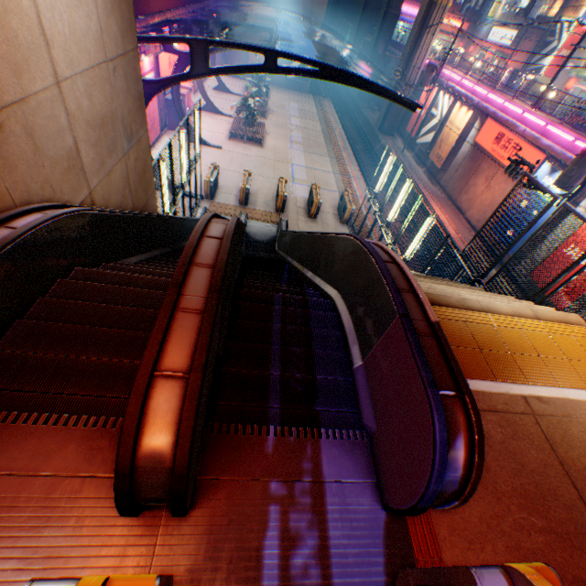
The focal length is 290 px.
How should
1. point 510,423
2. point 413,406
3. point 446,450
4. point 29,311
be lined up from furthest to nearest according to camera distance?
point 510,423, point 29,311, point 413,406, point 446,450

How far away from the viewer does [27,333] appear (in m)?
2.79

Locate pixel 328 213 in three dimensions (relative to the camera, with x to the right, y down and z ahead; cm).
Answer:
(218, -490, 1814)

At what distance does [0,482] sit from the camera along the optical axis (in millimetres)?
2033

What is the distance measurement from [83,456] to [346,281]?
10.7ft

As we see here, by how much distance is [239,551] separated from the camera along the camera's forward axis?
206cm

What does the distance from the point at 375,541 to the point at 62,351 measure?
10.4 feet

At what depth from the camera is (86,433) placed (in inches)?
91.7

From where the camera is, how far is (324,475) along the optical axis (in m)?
2.49

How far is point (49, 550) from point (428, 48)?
125ft

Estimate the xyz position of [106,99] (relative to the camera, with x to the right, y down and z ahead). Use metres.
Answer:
(-3.11, -3.23, 4.89)

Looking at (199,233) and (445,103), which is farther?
(445,103)

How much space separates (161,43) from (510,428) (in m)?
15.7

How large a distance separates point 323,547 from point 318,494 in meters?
0.32

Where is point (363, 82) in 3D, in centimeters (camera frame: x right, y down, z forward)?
(299, -896, 1249)

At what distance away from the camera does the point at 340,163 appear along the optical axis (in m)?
24.3

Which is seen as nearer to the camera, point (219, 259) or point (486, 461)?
point (219, 259)

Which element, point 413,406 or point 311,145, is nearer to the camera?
point 413,406

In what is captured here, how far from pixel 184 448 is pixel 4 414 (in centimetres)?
176

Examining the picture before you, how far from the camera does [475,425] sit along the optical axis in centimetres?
208

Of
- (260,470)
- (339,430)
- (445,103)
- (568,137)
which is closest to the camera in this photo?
(260,470)

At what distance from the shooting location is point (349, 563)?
7.06 feet

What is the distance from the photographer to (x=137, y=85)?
19.6ft
